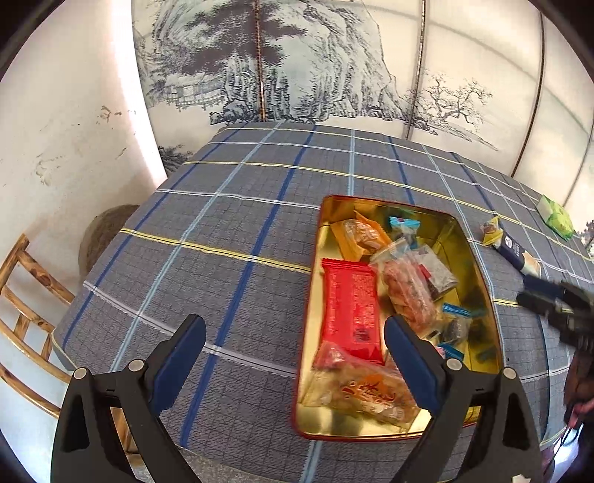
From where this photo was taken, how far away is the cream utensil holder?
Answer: Not in frame
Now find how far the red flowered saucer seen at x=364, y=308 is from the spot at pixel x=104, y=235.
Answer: No red flowered saucer in this image
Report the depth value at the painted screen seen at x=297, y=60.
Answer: Roughly 50.6 cm
